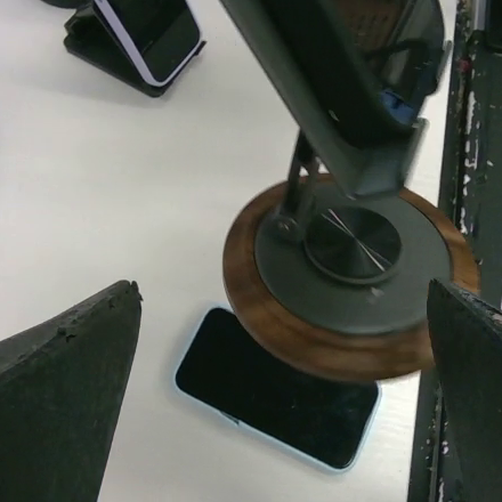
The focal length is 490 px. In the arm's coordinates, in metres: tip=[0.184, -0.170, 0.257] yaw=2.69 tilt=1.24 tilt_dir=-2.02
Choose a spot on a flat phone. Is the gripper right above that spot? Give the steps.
Flat phone: at (276, 390)
Going straight down, the gripper lands at: (283, 300)
Error right in the image: about -0.011 m
Error up in the image: about -0.020 m
Image right, in the arm's axes = (cos(yaw), sin(yaw)) = (cos(2.69), sin(2.69)) = (-0.900, 0.436)
Image up, in the arm's axes = (-sin(yaw), cos(yaw)) = (-0.436, -0.900)
Move = error right * image right + error up * image up = -0.011 * (-0.900, 0.436) + (-0.020) * (-0.436, -0.900) = (0.019, 0.013) m
Target = tip + move = (0.184, -0.170) + (0.019, 0.013) = (0.203, -0.157) m
Distance to move = sqrt(0.019^2 + 0.013^2) = 0.023 m
Lined up (within 0.02 m)? 0.023 >= 0.02, so no
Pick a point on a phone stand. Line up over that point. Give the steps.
Phone stand: at (300, 341)
Going straight down, the gripper lands at: (283, 300)
Error right in the image: about 0.006 m
Error up in the image: about -0.014 m
Image right, in the arm's axes = (cos(yaw), sin(yaw)) = (cos(2.69), sin(2.69)) = (-0.900, 0.436)
Image up, in the arm's axes = (-sin(yaw), cos(yaw)) = (-0.436, -0.900)
Move = error right * image right + error up * image up = 0.006 * (-0.900, 0.436) + (-0.014) * (-0.436, -0.900) = (0.001, 0.015) m
Target = tip + move = (0.184, -0.170) + (0.001, 0.015) = (0.185, -0.155) m
Distance to move = sqrt(0.001^2 + 0.015^2) = 0.015 m
Lined up to begin with (within 0.02 m)? 0.015 < 0.02, so yes
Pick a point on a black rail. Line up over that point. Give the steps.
Black rail: at (494, 183)
Going straight down, the gripper lands at: (283, 300)
Error right in the image: about 0.185 m
Error up in the image: about 0.157 m
Image right, in the arm's axes = (cos(yaw), sin(yaw)) = (cos(2.69), sin(2.69)) = (-0.900, 0.436)
Image up, in the arm's axes = (-sin(yaw), cos(yaw)) = (-0.436, -0.900)
Move = error right * image right + error up * image up = 0.185 * (-0.900, 0.436) + 0.157 * (-0.436, -0.900) = (-0.235, -0.061) m
Target = tip + move = (0.184, -0.170) + (-0.235, -0.061) = (-0.051, -0.231) m
Distance to move = sqrt((-0.235)^2 + (-0.061)^2) = 0.243 m
Lined up to begin with (within 0.02 m)? 0.243 >= 0.02, so no
